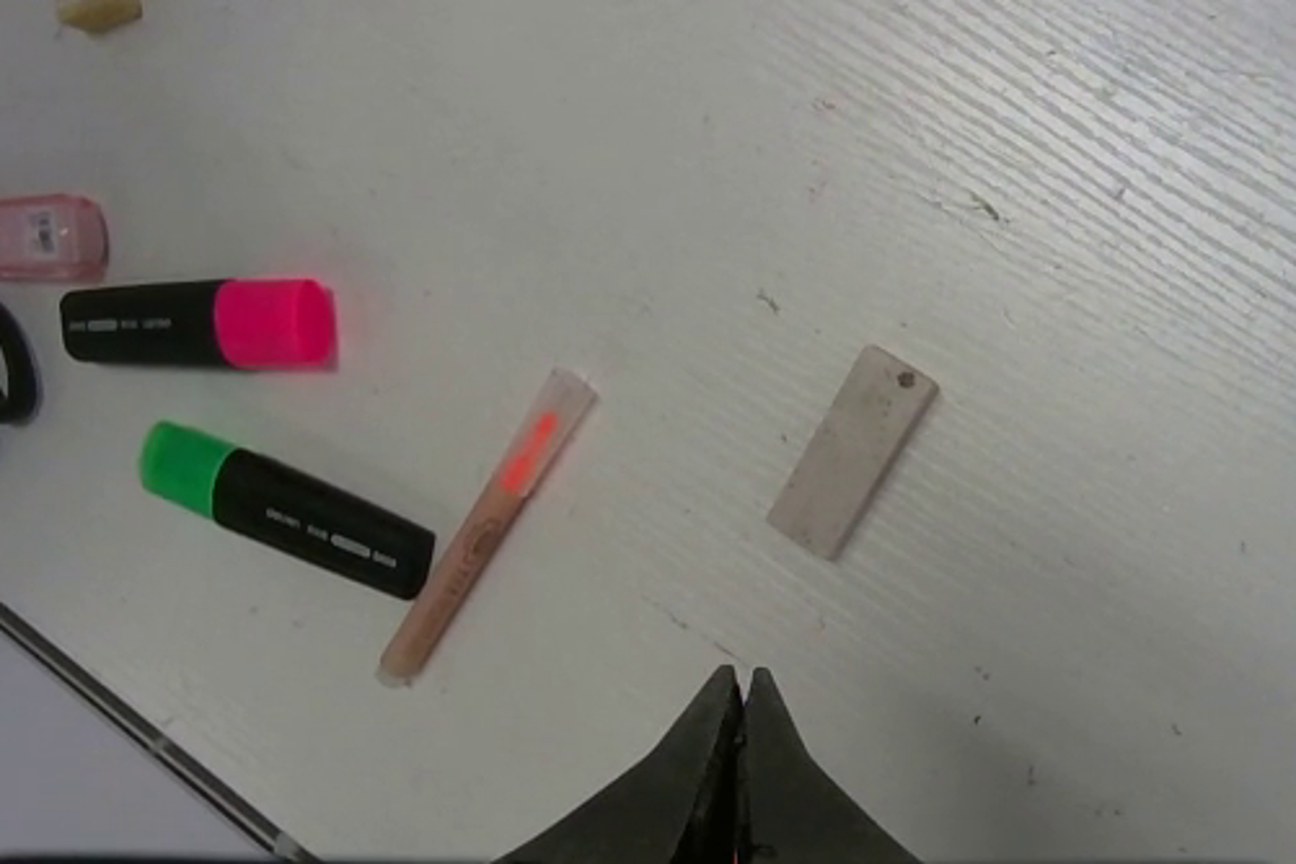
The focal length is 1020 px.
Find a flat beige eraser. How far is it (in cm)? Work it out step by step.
Pixel: (854, 448)
Edge pixels: (797, 542), (905, 362)
Apparent span = √((905 − 797)² + (542 − 362)²) = 210 px
Actual span ≈ 5.4 cm
Distance = focal length × actual span / apparent span = 1020 × 5.4 / 210 = 26.2 cm
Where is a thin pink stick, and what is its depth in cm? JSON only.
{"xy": [487, 526], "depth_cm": 30.4}
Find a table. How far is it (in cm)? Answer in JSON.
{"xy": [733, 562], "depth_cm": 28.9}
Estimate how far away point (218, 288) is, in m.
0.313
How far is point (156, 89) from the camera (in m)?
0.323
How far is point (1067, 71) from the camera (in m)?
0.240
